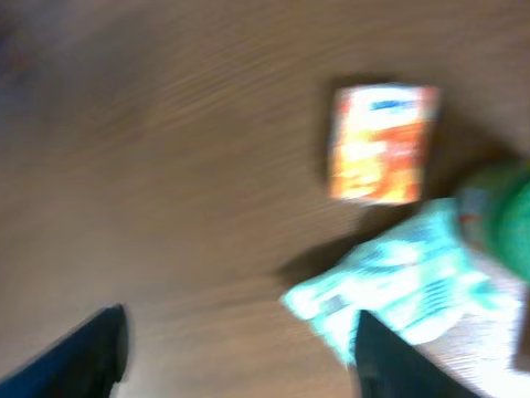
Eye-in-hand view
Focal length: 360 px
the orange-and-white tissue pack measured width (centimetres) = 6
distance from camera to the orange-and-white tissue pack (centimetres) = 23
